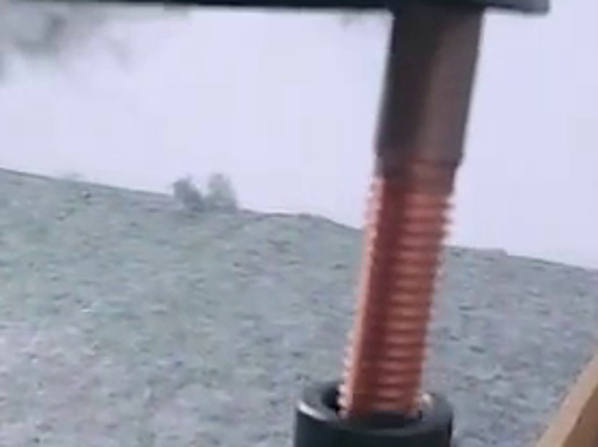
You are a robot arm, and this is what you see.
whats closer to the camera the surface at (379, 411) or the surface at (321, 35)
the surface at (379, 411)
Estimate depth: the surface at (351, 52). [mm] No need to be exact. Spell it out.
five hundred ten millimetres
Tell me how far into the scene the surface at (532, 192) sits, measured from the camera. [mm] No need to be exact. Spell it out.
four hundred seventy-seven millimetres
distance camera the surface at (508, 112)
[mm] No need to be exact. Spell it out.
four hundred seventy-two millimetres
